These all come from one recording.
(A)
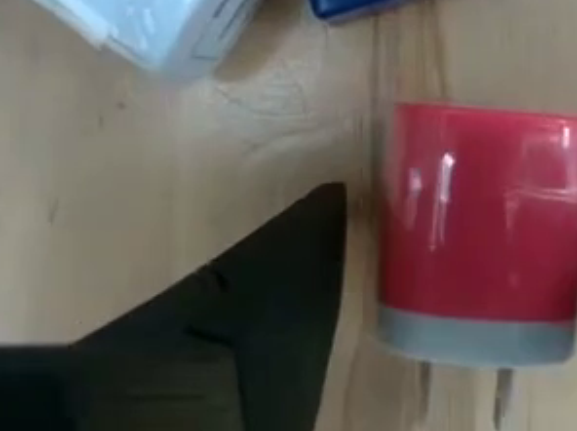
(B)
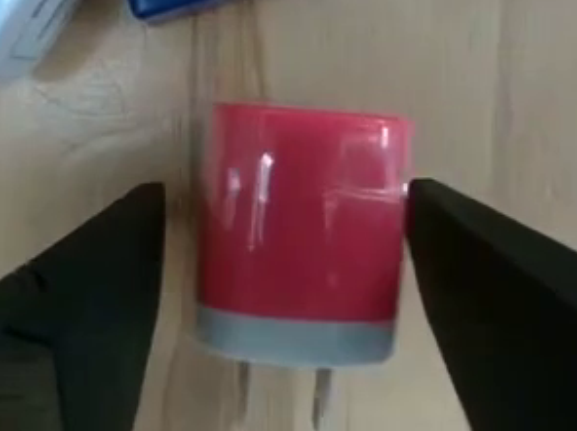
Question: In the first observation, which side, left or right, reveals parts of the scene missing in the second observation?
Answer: Left.

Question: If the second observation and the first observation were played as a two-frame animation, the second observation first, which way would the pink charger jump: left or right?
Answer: Right.

